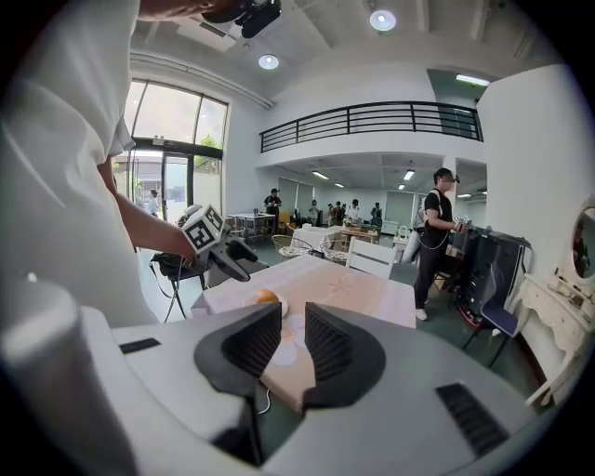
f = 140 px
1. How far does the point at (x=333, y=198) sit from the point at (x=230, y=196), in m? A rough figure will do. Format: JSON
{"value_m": 4.38}
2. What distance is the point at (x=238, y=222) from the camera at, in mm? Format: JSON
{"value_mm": 3775}
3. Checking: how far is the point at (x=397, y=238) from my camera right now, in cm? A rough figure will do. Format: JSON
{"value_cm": 267}
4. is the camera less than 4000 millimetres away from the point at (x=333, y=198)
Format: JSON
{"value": false}
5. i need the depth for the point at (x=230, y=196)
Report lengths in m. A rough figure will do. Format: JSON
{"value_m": 4.08}
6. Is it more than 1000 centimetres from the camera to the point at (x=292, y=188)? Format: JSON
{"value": false}
